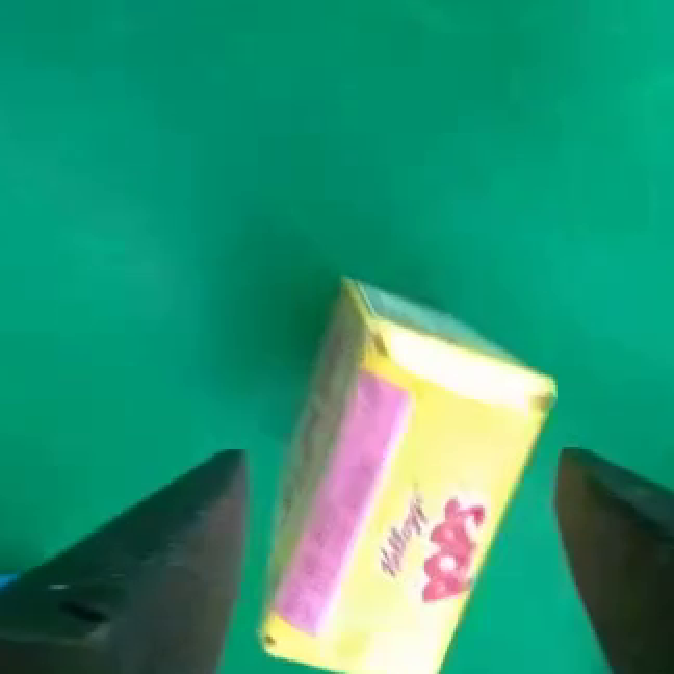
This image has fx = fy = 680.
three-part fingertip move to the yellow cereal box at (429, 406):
right by 0.4 cm, then up by 0.4 cm, then forward by 2.3 cm
